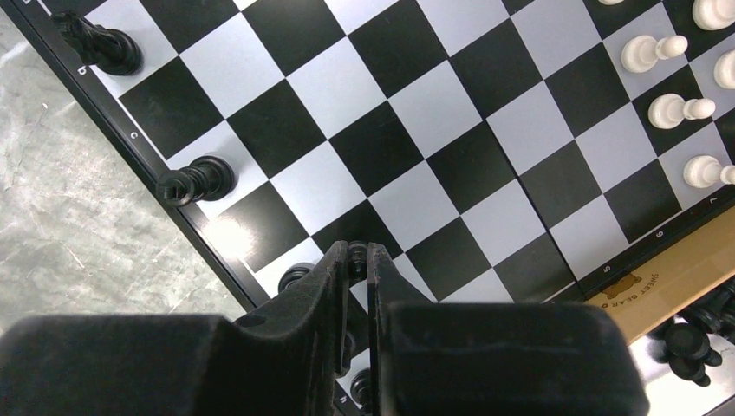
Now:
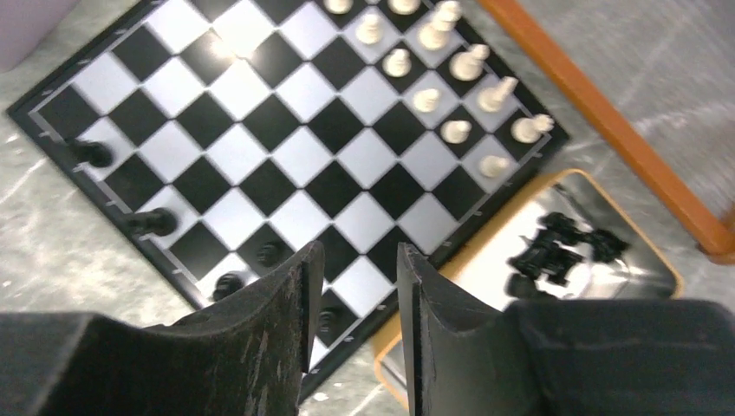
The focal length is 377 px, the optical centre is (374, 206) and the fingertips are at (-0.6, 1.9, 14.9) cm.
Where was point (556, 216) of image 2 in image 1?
out of view
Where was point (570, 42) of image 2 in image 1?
out of view
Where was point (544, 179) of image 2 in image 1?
out of view
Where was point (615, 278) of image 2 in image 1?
out of view
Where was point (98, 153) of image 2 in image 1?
[116, 50]
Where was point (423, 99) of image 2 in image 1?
[637, 49]
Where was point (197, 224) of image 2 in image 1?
[262, 187]
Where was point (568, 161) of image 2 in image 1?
out of view
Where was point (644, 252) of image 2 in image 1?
out of view
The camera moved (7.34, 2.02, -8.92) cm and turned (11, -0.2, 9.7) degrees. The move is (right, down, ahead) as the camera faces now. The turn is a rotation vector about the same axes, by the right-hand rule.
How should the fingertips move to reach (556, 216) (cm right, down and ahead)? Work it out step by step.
Same point in image 1: out of view, so can't triangulate
Depth ≈ 28.8 cm
Right of the camera = (x − centre x) × depth ÷ focal length = (556 − 374) × 28.8 ÷ 377 = 13.9 cm
Down from the camera = (y − centre y) × depth ÷ focal length = (216 − 206) × 28.8 ÷ 377 = 0.8 cm
From the fingertips = (right, down, depth) − fingertips = (13.9, 0.8, 28.8) − (-0.6, 1.9, 14.9) = (14.5, -1.1, 13.9) cm
Between the fingers? no
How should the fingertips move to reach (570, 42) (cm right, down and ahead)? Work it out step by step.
Same point in image 1: out of view, so can't triangulate
Depth ≈ 29.9 cm
Right of the camera ≈ 15.7 cm
Down from the camera ≈ -13.2 cm
From the fingertips = (right, down, depth) − fingertips = (15.7, -13.2, 29.9) − (-0.6, 1.9, 14.9) = (16.3, -15.1, 15.0) cm
Between the fingers? no
